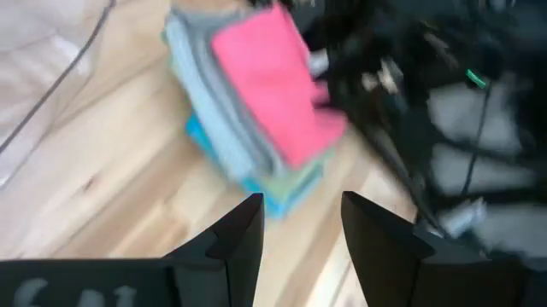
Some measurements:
In the tool frame, the up-or-down offset from the tool line to the pink cloth located at (x=259, y=46) is 6.5cm up.
Relative to the end effector, the pink cloth located at (x=259, y=46) falls on the left.
The axial distance from the jaws to the pink cloth located at (x=259, y=46) is 20.4cm.
